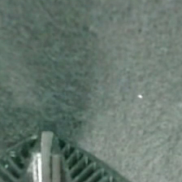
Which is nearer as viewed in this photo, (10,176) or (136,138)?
(10,176)

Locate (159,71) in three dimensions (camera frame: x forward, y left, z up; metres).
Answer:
(0.142, -0.027, 0.007)

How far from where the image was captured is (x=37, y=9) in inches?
5.10

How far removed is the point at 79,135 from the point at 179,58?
51mm

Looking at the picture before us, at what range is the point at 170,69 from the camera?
142 millimetres

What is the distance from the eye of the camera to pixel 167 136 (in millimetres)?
156

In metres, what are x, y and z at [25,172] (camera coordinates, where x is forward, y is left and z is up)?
(0.110, 0.020, -0.024)

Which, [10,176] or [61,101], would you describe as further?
[61,101]

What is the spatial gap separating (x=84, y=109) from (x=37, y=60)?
0.028 metres

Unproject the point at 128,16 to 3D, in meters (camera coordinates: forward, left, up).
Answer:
(0.132, -0.014, 0.027)

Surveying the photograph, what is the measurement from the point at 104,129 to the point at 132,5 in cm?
5.3

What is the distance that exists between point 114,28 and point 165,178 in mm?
74

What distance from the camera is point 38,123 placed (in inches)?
5.92

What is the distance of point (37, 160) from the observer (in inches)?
4.84

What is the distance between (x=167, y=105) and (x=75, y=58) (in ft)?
0.140

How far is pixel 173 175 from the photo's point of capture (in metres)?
0.166

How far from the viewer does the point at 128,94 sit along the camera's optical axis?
0.146 meters

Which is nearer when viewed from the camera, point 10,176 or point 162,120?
point 10,176

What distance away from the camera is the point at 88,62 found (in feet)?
0.457

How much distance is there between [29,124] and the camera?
5.92 inches

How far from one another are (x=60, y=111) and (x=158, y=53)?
0.045 metres
